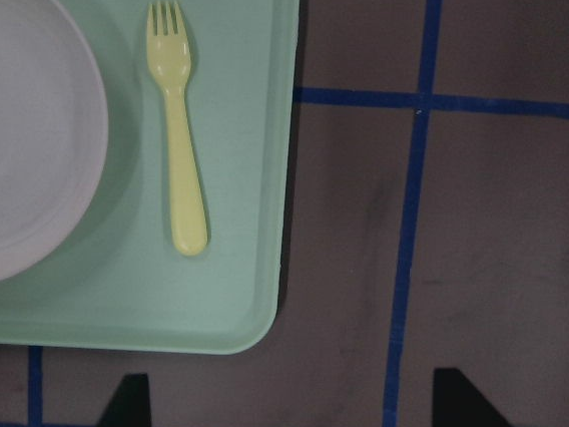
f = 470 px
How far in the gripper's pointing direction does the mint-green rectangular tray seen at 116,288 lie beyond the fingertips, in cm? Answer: In the gripper's forward direction, the gap from the tips to the mint-green rectangular tray seen at 116,288 measures 14.0 centimeters.
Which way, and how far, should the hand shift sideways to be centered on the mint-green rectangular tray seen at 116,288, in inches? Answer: To line the gripper up with the mint-green rectangular tray seen at 116,288, it needs to move 4.0 inches left.
